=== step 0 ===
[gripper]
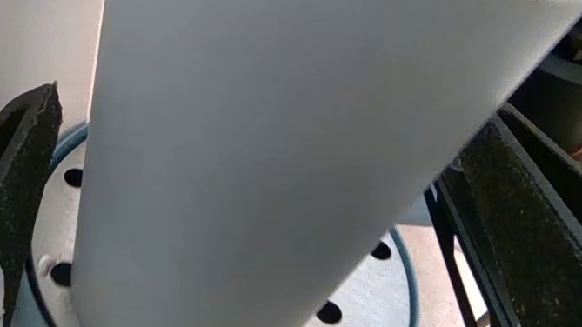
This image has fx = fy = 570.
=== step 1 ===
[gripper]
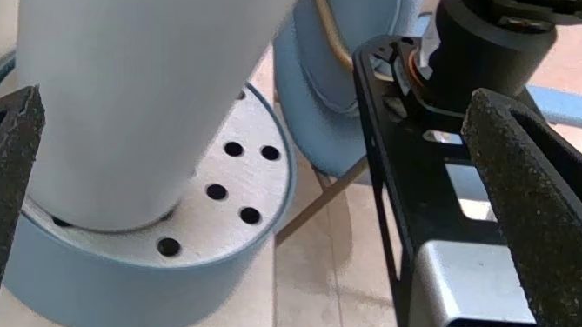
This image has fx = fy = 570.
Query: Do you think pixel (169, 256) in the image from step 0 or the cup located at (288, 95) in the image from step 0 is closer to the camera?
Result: The cup located at (288, 95) in the image from step 0.
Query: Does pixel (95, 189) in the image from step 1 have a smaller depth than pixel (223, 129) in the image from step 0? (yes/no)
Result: No.
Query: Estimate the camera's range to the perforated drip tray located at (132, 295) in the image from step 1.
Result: 0.183m.
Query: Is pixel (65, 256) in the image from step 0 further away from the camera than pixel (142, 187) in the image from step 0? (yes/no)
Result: Yes.
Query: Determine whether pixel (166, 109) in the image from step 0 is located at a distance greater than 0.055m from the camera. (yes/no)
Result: Yes.
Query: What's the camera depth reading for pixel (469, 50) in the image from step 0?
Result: 0.075m.
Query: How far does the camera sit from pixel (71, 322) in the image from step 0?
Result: 0.135m.
